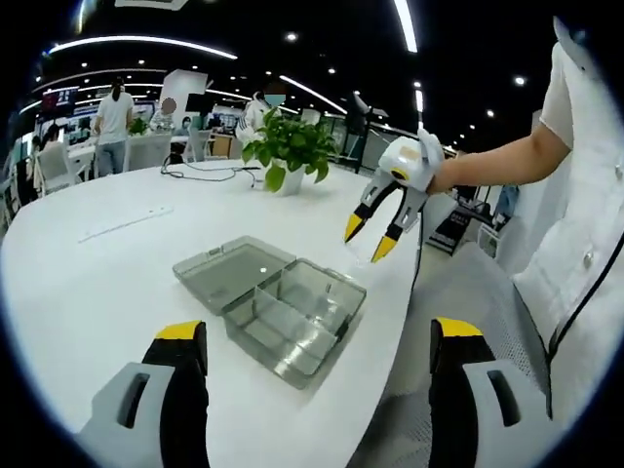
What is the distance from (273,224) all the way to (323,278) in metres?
0.254

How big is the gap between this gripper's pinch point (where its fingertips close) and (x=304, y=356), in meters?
0.132

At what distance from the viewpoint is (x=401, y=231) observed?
28.7cm

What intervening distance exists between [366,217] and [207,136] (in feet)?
10.095

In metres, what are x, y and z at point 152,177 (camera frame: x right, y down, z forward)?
(-0.681, -0.231, 0.635)

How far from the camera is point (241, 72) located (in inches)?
150.72

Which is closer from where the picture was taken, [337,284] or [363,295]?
[363,295]

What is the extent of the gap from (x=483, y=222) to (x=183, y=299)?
3.160 metres

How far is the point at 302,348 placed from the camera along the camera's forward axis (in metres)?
0.222

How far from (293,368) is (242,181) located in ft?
2.586

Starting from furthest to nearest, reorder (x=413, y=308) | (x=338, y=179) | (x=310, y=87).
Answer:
(x=310, y=87)
(x=338, y=179)
(x=413, y=308)

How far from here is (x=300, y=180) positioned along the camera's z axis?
78.1 cm

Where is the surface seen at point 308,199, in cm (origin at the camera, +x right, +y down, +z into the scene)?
(-2.8, -13.0, 77.9)

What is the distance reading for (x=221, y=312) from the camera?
0.194 metres

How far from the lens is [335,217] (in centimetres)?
65.9

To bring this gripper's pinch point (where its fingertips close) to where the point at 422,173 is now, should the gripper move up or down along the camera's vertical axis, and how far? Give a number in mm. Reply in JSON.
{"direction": "up", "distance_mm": 134}

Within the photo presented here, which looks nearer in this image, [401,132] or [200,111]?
[200,111]

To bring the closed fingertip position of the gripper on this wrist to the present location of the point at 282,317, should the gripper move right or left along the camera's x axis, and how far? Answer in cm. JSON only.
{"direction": "left", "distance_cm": 4.3}

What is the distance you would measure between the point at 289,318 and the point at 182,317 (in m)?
0.142

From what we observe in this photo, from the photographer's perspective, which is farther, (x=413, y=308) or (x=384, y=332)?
(x=413, y=308)

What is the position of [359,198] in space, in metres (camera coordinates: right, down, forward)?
(0.214, -0.173, 0.993)

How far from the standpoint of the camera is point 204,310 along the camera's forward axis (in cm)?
23.2

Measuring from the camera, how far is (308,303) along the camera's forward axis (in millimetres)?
296

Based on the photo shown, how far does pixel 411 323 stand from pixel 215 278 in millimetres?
323

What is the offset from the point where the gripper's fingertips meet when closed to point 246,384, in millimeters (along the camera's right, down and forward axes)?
(-76, 98, 46)

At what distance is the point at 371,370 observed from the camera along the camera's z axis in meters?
0.209

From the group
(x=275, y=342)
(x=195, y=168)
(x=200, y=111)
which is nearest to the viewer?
(x=275, y=342)
